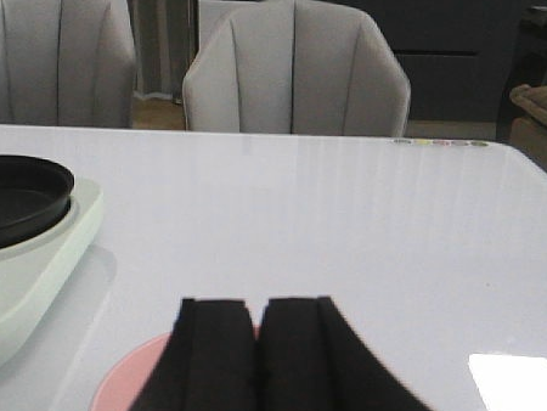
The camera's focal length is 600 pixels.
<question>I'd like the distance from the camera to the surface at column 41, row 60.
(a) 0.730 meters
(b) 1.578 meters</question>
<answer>(b) 1.578 meters</answer>
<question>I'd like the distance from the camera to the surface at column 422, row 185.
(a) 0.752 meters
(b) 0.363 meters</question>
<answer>(a) 0.752 meters</answer>
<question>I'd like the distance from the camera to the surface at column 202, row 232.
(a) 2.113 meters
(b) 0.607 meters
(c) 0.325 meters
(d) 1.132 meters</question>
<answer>(b) 0.607 meters</answer>
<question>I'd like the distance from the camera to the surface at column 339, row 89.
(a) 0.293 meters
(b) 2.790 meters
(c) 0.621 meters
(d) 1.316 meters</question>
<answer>(d) 1.316 meters</answer>
